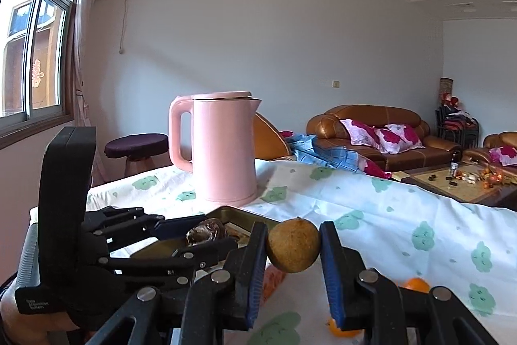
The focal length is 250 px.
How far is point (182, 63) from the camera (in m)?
2.187
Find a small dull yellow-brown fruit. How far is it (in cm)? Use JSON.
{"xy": [293, 241], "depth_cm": 10.4}
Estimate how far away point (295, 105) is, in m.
2.841
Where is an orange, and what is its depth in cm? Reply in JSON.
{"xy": [417, 283], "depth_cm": 24.5}
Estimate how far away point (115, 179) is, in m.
2.089
